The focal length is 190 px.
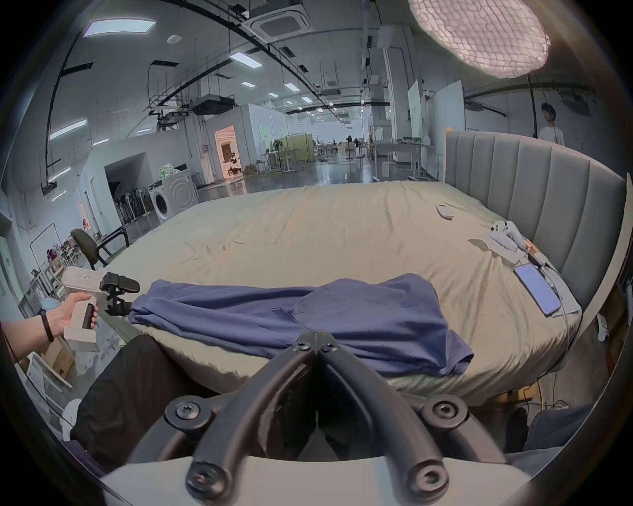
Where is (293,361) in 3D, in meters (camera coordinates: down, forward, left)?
(0.051, 0.078, 0.011)

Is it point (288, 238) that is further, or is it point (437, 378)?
point (288, 238)

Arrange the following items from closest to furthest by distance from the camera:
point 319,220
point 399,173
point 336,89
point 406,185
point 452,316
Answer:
point 452,316 < point 319,220 < point 406,185 < point 399,173 < point 336,89

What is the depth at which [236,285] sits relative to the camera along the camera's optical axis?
368 mm

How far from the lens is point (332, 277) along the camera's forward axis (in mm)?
387

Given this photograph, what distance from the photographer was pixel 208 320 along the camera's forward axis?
0.293 meters

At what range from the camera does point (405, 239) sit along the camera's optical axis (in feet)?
1.574

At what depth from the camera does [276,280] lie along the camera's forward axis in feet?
1.302

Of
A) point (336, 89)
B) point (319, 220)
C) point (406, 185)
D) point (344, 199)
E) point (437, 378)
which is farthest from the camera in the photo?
point (336, 89)

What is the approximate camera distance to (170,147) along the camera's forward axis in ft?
16.234

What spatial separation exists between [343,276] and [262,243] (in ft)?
0.952

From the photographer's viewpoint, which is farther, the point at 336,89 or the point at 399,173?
the point at 336,89

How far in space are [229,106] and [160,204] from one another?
19.185 ft

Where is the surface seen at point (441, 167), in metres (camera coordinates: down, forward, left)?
(-1.574, 2.693, -2.275)

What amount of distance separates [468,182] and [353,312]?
3.233 feet

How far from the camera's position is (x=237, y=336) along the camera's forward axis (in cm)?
26.6

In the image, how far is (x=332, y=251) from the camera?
1.540 ft

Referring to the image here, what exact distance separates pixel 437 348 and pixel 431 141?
424.3 cm

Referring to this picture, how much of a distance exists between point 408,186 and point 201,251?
3.455 feet

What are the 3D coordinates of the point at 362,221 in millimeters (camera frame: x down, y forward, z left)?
(-106, 605, -154)

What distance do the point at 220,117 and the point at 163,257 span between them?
7.973 metres

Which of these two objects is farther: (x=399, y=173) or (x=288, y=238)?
(x=399, y=173)

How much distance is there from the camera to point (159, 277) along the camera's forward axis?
45.6cm
